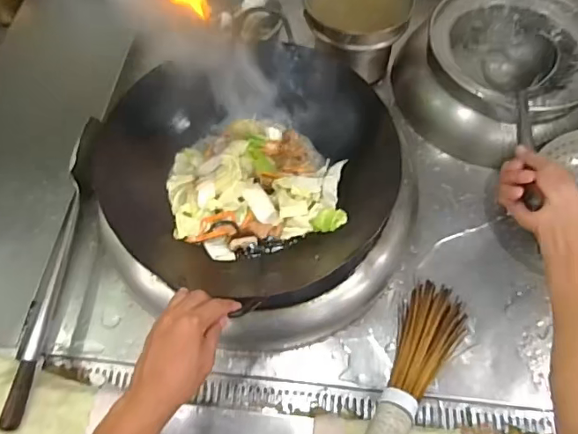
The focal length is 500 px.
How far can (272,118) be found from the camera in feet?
2.770

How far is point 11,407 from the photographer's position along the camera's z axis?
27.40 inches

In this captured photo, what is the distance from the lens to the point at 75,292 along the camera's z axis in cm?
83.9

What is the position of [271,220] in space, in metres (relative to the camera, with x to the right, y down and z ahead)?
(-0.026, 0.005, 0.758)

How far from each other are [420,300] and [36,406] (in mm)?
577

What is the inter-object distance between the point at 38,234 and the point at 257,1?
65.2 centimetres

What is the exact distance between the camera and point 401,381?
705 mm

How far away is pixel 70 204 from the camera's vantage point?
84.1cm

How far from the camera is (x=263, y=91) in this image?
82.0 cm

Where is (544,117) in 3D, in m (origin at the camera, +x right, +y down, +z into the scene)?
(0.438, -0.172, 0.857)

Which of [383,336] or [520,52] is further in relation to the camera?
[520,52]

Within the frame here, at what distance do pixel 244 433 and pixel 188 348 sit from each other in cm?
24.5

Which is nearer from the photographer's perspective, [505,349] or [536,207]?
[536,207]

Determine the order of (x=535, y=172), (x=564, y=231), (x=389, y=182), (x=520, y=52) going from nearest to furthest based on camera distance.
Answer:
(x=564, y=231) < (x=535, y=172) < (x=389, y=182) < (x=520, y=52)

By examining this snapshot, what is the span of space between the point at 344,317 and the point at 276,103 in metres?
0.368

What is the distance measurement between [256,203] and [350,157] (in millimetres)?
166

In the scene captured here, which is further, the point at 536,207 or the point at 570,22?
the point at 570,22

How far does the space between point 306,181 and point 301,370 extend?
29.6cm

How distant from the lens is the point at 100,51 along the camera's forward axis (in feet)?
2.728

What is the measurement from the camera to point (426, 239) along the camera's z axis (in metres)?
0.879

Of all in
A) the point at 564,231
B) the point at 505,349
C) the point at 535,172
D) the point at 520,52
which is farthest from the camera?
the point at 520,52

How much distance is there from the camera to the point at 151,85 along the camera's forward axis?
751 millimetres

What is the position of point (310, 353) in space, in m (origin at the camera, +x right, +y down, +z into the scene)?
(0.034, 0.216, 0.806)
